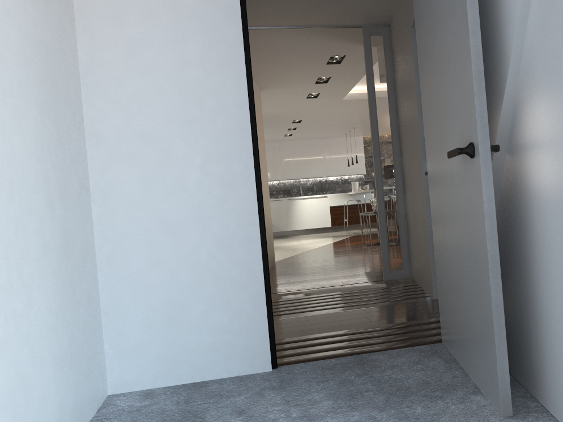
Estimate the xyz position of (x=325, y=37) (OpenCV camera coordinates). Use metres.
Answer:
(0.45, -1.78, 5.06)

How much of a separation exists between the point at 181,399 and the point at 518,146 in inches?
70.0

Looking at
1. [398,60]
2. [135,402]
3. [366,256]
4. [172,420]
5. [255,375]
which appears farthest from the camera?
[366,256]

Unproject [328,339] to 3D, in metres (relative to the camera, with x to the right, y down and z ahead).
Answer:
(0.28, 0.77, 2.97)

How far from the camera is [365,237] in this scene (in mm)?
10215

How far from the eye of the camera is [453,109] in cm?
199

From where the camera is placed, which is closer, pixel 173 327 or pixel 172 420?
pixel 172 420

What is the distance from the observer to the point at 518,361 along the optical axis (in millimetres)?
1975

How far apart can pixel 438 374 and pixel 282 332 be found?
4.12 feet

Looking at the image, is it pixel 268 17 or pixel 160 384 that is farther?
pixel 268 17

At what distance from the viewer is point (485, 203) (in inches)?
66.7

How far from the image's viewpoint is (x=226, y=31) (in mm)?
2492

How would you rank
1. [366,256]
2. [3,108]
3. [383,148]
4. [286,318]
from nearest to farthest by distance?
[3,108], [286,318], [383,148], [366,256]

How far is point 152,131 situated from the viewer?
247cm

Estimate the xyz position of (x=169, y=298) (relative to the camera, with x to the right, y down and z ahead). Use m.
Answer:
(-0.53, 0.42, 2.48)

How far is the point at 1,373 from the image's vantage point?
148 centimetres

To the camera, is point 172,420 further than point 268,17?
No

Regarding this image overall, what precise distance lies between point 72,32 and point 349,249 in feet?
20.8

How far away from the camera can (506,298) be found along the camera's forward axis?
6.77 feet

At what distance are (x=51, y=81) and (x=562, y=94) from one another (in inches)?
73.0

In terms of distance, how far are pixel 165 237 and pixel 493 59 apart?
1666mm

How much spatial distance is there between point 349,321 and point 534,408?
5.49 ft

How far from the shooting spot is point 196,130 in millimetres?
2483
